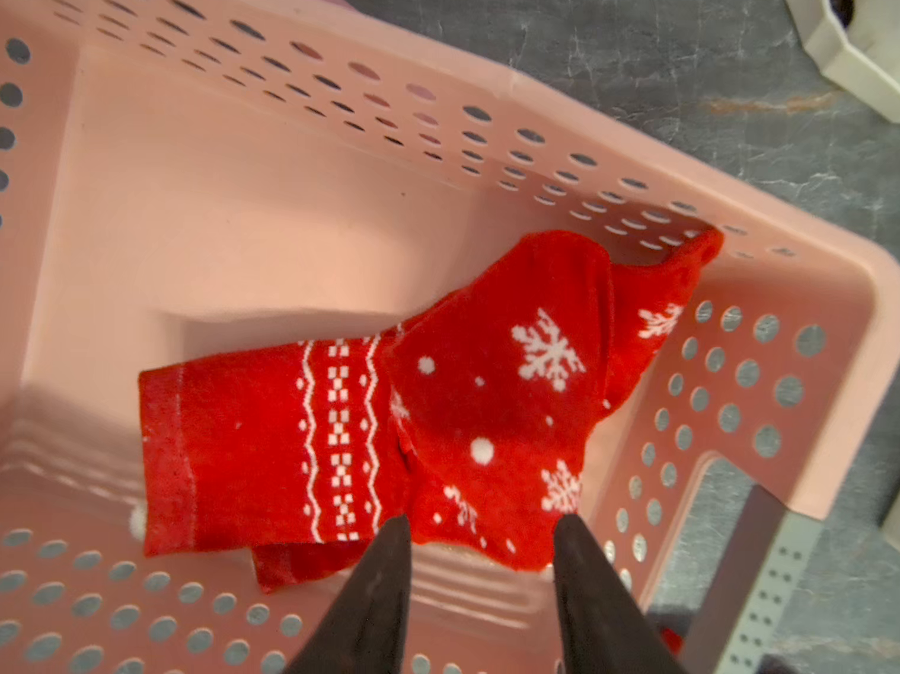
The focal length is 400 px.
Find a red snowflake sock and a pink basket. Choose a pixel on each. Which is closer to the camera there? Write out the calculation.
Red snowflake sock: at (455, 406), depth ≈ 12.8 cm
Pink basket: at (861, 358), depth ≈ 10.0 cm
Comparison: 10.0 < 12.8
Answer: pink basket
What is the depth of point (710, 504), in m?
0.197
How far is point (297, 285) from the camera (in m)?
0.175
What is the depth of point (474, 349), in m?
0.128
